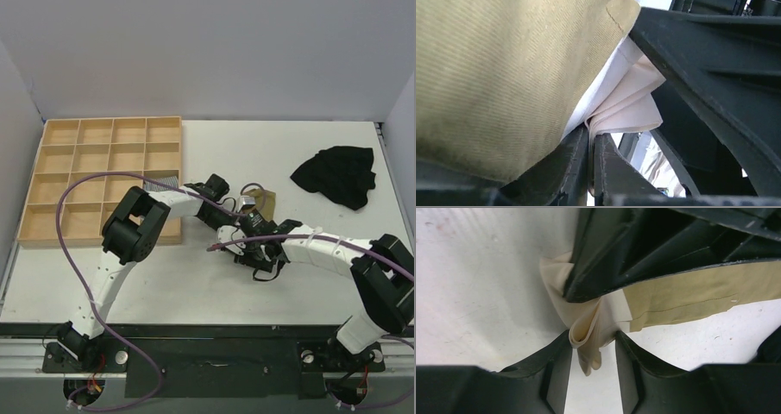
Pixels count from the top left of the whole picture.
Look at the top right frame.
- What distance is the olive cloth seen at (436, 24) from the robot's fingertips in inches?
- 4.0 in.
